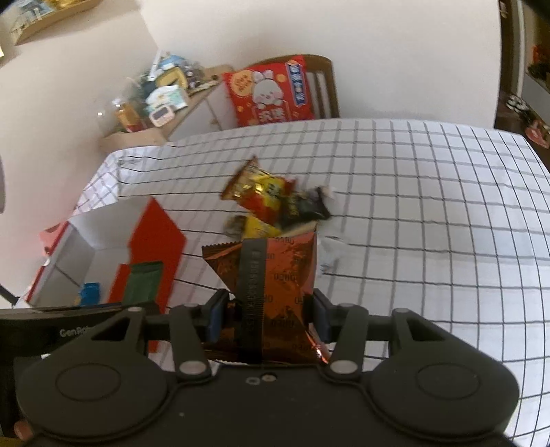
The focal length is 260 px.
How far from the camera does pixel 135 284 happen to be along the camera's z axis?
8.43 inches

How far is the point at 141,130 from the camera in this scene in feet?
2.442

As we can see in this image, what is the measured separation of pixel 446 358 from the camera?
5.2cm

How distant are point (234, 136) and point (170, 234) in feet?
1.097

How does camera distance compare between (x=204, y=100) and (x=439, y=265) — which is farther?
(x=204, y=100)

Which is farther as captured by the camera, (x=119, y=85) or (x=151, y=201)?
(x=119, y=85)

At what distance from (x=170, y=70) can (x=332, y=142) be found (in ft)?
2.786

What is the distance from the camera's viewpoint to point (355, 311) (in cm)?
9.0

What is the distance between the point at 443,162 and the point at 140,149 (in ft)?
2.695

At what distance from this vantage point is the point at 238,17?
0.792 meters

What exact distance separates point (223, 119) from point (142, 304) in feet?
3.183

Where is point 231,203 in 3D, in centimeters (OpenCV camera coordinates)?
(-7.1, -5.5, 44.3)

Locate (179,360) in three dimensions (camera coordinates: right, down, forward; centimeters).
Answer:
(-2.5, 3.3, 5.9)

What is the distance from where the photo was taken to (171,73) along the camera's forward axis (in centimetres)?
86.4

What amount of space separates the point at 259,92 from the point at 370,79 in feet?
1.599

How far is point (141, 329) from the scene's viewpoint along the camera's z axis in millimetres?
75

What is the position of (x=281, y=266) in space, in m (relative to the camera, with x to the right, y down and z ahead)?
(0.005, 0.016, 0.130)

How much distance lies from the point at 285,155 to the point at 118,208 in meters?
0.326

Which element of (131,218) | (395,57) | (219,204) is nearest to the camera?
(131,218)

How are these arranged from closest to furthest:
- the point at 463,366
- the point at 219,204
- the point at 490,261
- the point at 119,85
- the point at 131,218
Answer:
1. the point at 463,366
2. the point at 490,261
3. the point at 131,218
4. the point at 219,204
5. the point at 119,85

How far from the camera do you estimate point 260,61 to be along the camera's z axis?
93.3cm

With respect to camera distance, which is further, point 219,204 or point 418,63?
point 418,63

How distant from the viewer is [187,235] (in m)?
0.428
